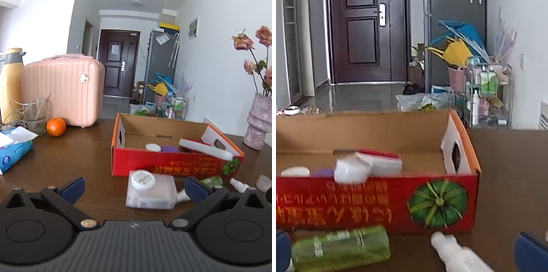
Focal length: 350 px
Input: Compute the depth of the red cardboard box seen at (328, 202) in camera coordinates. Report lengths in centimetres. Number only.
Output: 33.1
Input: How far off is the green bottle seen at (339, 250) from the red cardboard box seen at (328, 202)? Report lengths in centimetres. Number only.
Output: 6.1
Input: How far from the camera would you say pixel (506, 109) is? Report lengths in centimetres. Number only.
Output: 209.8
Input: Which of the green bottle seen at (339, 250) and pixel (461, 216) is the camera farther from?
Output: pixel (461, 216)
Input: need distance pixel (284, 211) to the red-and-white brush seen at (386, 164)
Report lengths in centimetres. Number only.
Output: 11.9
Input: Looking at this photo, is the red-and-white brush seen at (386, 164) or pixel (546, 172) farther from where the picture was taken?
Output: pixel (546, 172)
